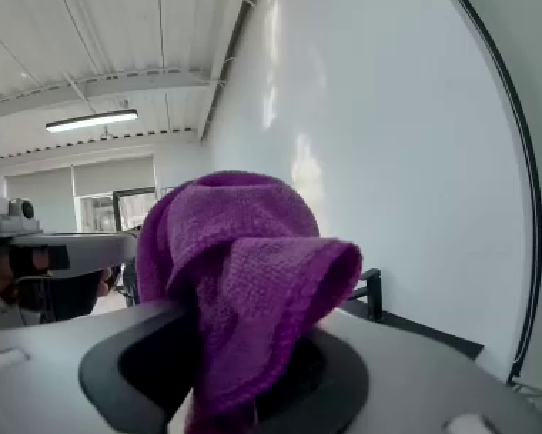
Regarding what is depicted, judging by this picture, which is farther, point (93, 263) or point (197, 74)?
point (197, 74)

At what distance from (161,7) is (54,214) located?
4457 millimetres

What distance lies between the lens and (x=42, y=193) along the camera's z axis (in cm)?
296.3

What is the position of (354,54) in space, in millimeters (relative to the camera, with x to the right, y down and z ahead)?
(359, -633, 710)

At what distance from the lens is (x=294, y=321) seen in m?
0.065

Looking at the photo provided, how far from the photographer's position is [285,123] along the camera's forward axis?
1308 mm

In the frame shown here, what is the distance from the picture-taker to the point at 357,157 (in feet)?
2.834

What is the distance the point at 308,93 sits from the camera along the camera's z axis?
102.6 centimetres

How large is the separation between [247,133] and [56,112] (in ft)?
9.093

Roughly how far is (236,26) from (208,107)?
130.7cm

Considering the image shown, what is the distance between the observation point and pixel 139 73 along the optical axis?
6.048 ft

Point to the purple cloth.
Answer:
[238, 271]

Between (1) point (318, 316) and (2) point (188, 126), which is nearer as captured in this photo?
(1) point (318, 316)

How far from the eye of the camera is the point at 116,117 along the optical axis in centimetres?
199.6

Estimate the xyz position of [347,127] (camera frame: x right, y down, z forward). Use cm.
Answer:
(33.8, -37.5, 87.0)

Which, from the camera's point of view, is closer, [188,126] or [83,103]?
[83,103]

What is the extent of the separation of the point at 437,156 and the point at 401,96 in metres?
0.229

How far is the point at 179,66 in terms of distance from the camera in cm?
195.9
